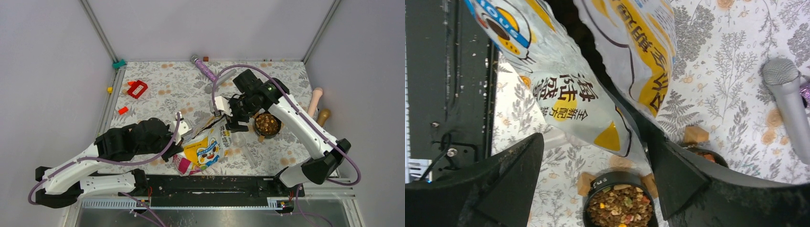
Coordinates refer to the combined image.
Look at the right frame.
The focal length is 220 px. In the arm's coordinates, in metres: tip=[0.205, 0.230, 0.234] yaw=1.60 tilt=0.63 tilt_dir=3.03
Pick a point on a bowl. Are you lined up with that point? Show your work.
Bowl: pixel (602, 182)
Going straight down, the gripper lands at: (582, 86)
Gap right in the picture ~ 0.029 m
Gap up in the picture ~ -0.161 m
Picture right, in the arm's axes = (cos(yaw), sin(yaw)) = (cos(1.60), sin(1.60)) = (-0.029, 1.000)
Picture up, in the arm's axes = (-sin(yaw), cos(yaw)) = (-1.000, -0.029)
Move = gap right * picture right + gap up * picture up = 0.029 * (-0.029, 1.000) + (-0.161) * (-1.000, -0.029) = (0.160, 0.034) m
Target = tip + move = (0.205, 0.230) + (0.160, 0.034) = (0.365, 0.264) m
Length of the move = sqrt(0.160**2 + 0.034**2) = 0.164 m
Lined up (within 0.02 m)? 0.164 >= 0.02, so no
